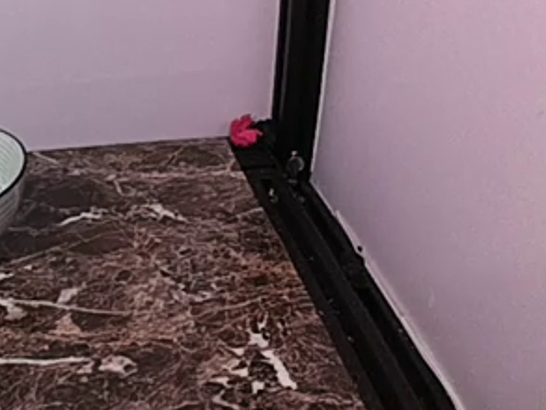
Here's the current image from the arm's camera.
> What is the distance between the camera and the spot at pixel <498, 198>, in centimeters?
30.6 centimeters.
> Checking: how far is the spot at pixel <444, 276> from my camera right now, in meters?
0.358 meters.
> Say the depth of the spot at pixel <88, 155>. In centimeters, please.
44.0 centimeters.
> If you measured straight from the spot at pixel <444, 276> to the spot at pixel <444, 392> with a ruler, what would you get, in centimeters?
6.6 centimeters.
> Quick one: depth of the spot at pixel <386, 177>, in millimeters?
412 millimeters.
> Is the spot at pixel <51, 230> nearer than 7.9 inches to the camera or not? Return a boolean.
False
